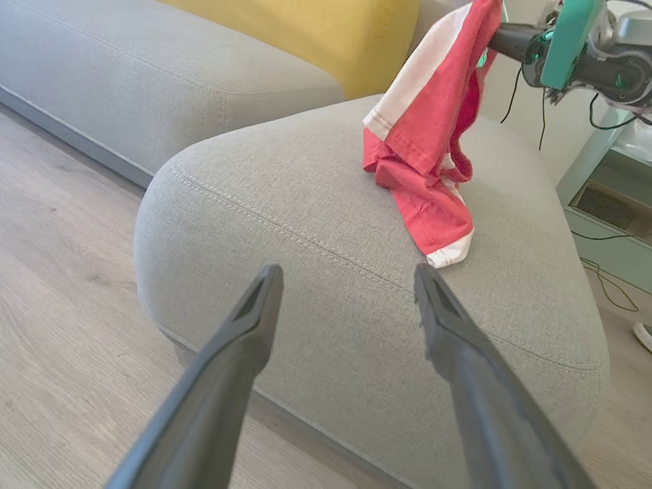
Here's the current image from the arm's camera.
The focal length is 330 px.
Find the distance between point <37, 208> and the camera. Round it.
Roughly 74 cm.
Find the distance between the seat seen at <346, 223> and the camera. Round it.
Roughly 33 cm.
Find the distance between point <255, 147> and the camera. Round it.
Roughly 41 cm.
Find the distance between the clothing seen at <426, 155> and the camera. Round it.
Roughly 32 cm.
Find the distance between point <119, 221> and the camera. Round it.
Roughly 77 cm.
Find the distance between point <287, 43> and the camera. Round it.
Roughly 106 cm.
